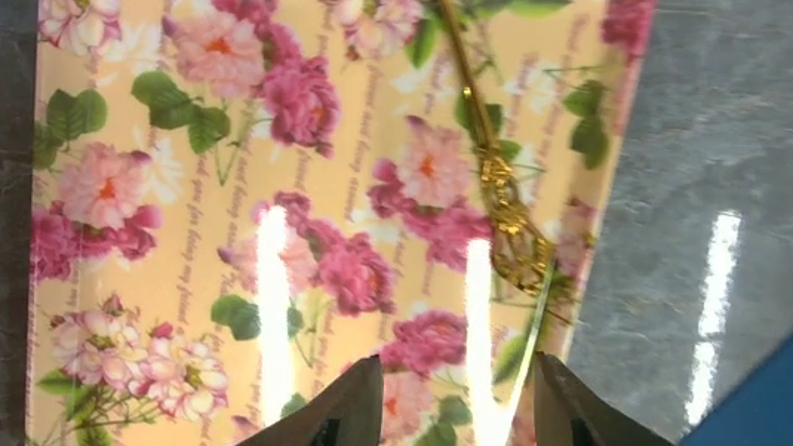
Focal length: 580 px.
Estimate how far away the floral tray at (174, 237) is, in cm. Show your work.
Real size ≈ 21.6 cm
Opposite edges: (32, 222), (595, 241)
Size in the image = sqrt((595 - 32)^2 + (241 - 222)^2) = 563 px
Distance from the camera = focal length * real size / size in the image = 580 * 21.6 / 563 = 22.3 cm
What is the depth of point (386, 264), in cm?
24.6
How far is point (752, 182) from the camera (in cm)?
26.9
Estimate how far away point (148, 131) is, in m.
0.219
